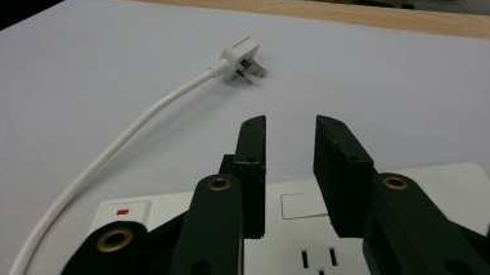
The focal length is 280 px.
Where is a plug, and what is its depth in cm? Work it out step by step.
Location: (239, 52)
Opposite edges: (235, 41), (248, 82)
Span in the image = sqrt((248 - 235)^2 + (82 - 41)^2) = 43 px
Real span: about 3.9 cm
Depth = focal length * real span / span in the image = 280 * 3.9 / 43 = 25.4 cm
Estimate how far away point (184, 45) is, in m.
0.33
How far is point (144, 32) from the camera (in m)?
0.37
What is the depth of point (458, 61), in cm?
24.8
